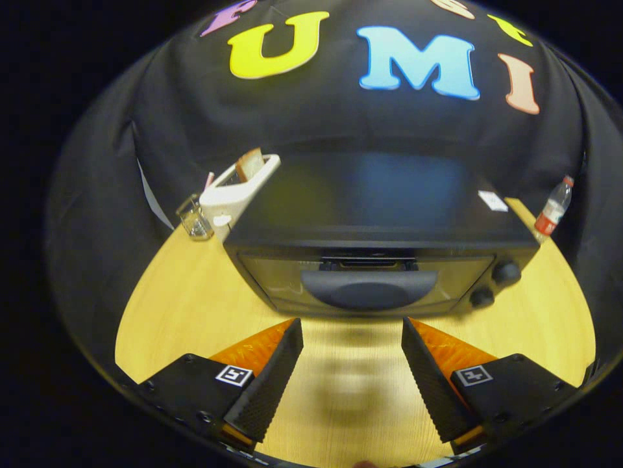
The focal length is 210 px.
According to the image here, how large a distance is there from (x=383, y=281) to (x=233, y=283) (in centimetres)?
30.1

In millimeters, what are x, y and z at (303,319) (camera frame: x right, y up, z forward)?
(-17, -140, 279)

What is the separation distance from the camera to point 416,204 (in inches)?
6.83

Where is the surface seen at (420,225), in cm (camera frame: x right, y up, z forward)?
(8.6, 0.8, 15.0)

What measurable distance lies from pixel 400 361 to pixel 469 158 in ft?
2.253

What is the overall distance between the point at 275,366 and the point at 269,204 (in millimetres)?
165

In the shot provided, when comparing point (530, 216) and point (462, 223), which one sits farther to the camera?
point (530, 216)

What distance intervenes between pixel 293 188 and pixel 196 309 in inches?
11.53

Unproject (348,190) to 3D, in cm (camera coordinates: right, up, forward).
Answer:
(3.7, 5.0, 20.5)

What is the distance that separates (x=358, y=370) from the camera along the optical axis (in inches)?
7.94

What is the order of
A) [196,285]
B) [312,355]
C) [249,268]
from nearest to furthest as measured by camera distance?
[249,268]
[312,355]
[196,285]

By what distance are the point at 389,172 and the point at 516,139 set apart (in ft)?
2.247

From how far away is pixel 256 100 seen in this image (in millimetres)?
492

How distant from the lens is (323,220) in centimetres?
17.2

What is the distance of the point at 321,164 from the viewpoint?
274 mm

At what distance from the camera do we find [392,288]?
0.422 ft

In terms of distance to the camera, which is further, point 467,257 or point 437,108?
point 437,108

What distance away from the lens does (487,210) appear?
0.153 metres

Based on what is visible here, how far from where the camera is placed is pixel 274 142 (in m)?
0.583

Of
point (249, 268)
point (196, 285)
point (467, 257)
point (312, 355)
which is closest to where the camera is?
point (467, 257)

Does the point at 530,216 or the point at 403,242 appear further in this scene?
the point at 530,216

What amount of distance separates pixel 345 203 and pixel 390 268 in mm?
79

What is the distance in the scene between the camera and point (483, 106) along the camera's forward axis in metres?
0.355
